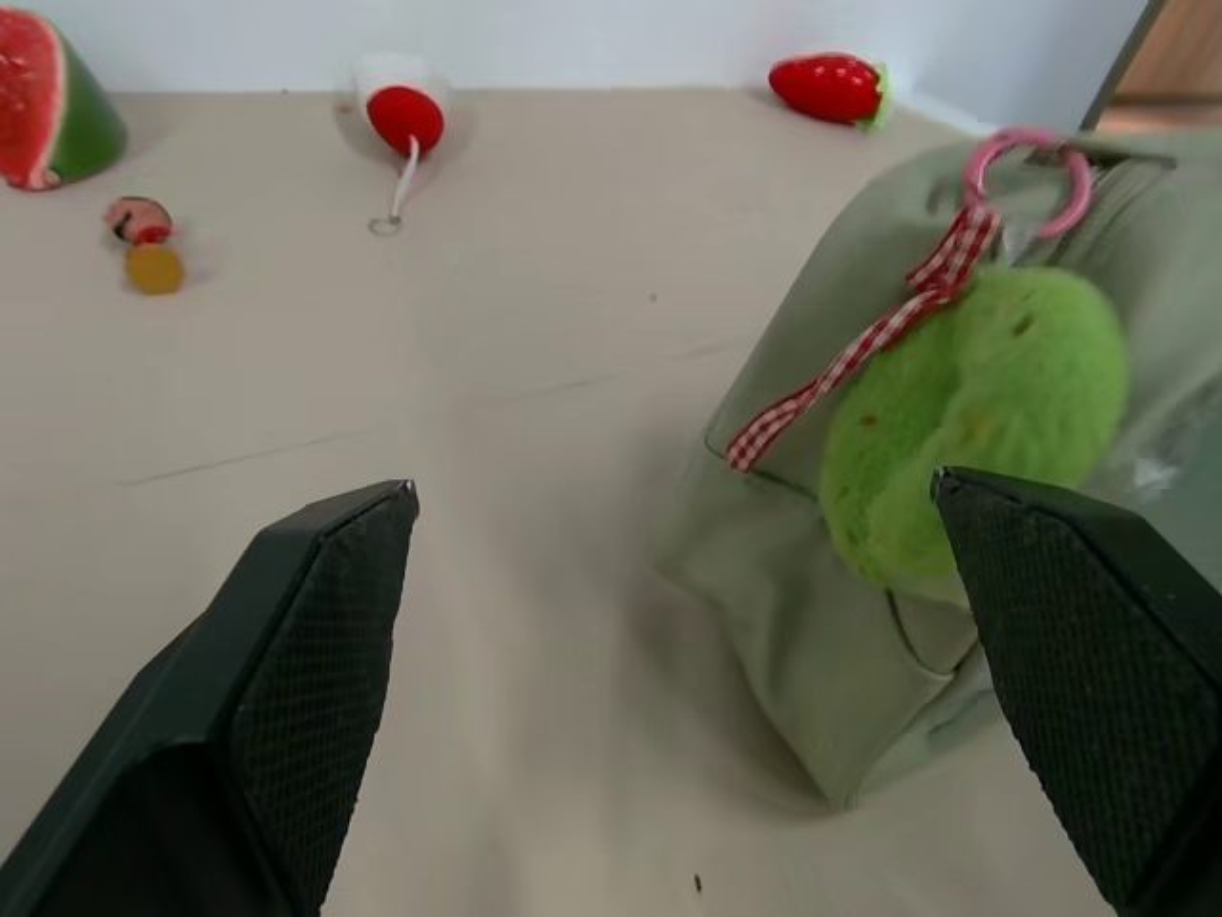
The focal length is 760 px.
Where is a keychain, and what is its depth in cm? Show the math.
Position in the image: (970, 432)
Edge pixels: (902, 307), (1094, 467)
Apparent size = √((1094 − 902)² + (467 − 307)²) = 250 px
Actual size ≈ 4.4 cm
Depth = focal length × actual size ÷ apparent size = 760 × 4.4 ÷ 250 = 13.4 cm
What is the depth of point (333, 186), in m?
0.45
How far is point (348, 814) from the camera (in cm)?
7.5
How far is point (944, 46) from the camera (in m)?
0.85
